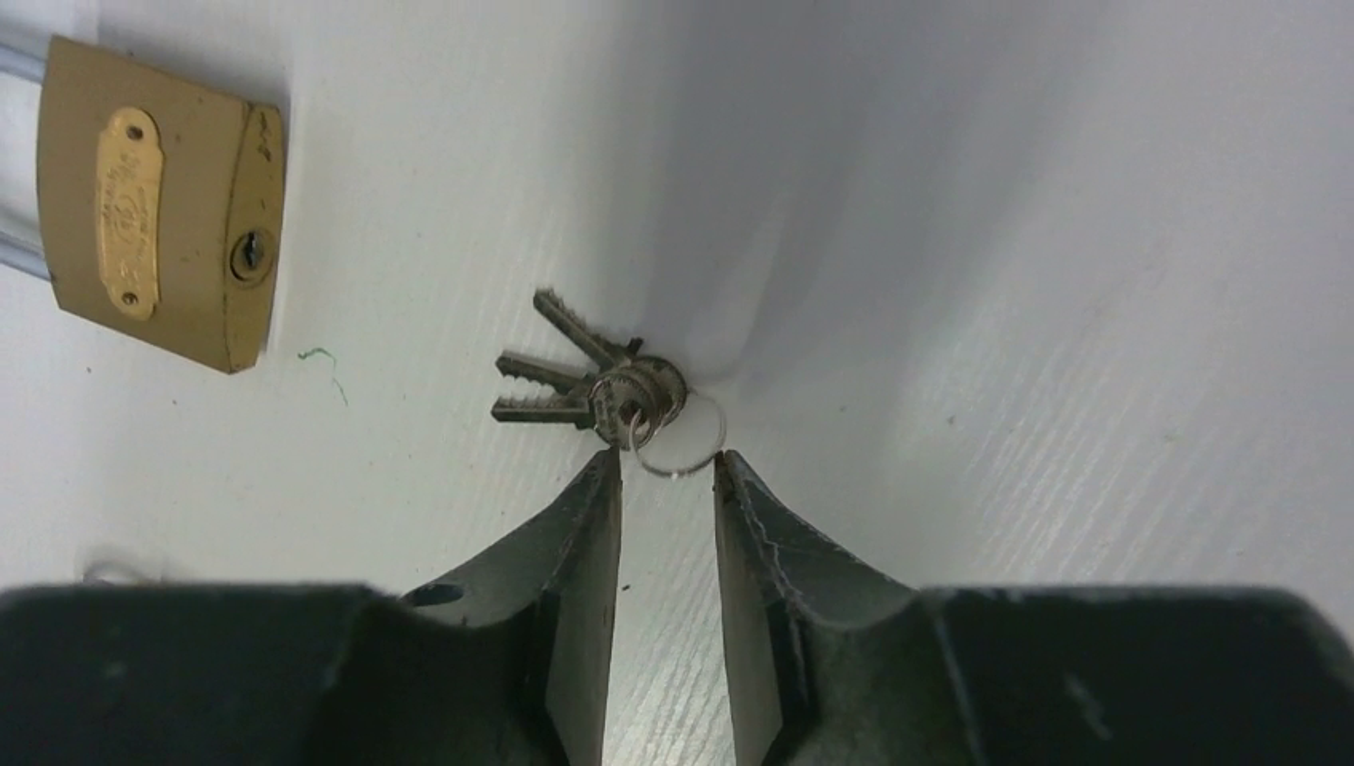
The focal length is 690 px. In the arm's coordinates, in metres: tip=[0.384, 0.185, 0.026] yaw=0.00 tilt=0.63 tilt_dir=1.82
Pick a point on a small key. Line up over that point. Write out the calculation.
Small key: pixel (613, 398)
Going straight down, the gripper lands at: (681, 433)
Gap right in the picture: about -0.016 m
Gap up in the picture: about 0.009 m
Picture right, in the arm's axes = (cos(yaw), sin(yaw)) = (cos(0.00), sin(0.00)) = (1.000, 0.000)
Picture up, in the arm's axes = (-sin(yaw), cos(yaw)) = (0.000, 1.000)
Move = gap right * picture right + gap up * picture up = -0.016 * (1.000, 0.000) + 0.009 * (0.000, 1.000) = (-0.016, 0.009) m
New position = tip + move = (0.384, 0.185) + (-0.016, 0.009) = (0.368, 0.194) m
Distance to move = sqrt((-0.016)^2 + 0.009^2) = 0.018 m
Lined up to begin with (within 0.02 m)? 0.018 < 0.02, so yes
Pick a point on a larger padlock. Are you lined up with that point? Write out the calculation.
Larger padlock: pixel (162, 152)
Going straight down, the gripper lands at: (681, 433)
Gap right in the picture: about -0.114 m
Gap up in the picture: about 0.066 m
Picture right, in the arm's axes = (cos(yaw), sin(yaw)) = (cos(0.00), sin(0.00)) = (1.000, 0.000)
Picture up, in the arm's axes = (-sin(yaw), cos(yaw)) = (0.000, 1.000)
Move = gap right * picture right + gap up * picture up = -0.114 * (1.000, 0.000) + 0.066 * (0.000, 1.000) = (-0.114, 0.066) m
New position = tip + move = (0.384, 0.185) + (-0.114, 0.066) = (0.270, 0.251) m
Distance to move = sqrt((-0.114)^2 + 0.066^2) = 0.132 m
Lined up (within 0.02 m)? 0.132 >= 0.02, so no
